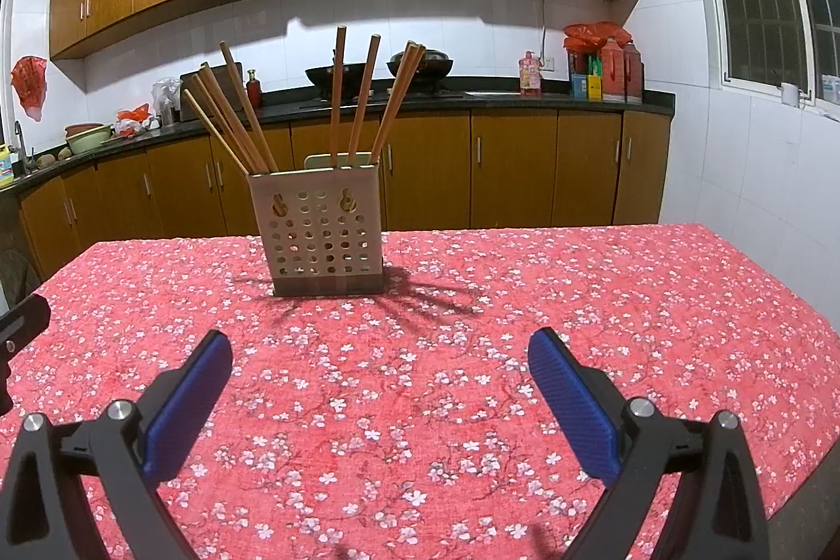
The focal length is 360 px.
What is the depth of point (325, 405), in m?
0.250
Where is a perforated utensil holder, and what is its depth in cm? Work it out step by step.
Location: (318, 223)
Edges: (260, 235), (380, 229)
Size in pixels = √((380 - 260)² + (235 - 229)²) = 120 px
True size ≈ 12.7 cm
Distance from the camera = focal length × true size / size in pixels = 360 × 12.7 / 120 = 38.1 cm
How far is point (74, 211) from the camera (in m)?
1.281
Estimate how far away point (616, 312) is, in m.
0.313
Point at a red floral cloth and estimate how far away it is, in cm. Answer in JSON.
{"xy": [381, 458], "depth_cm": 20.3}
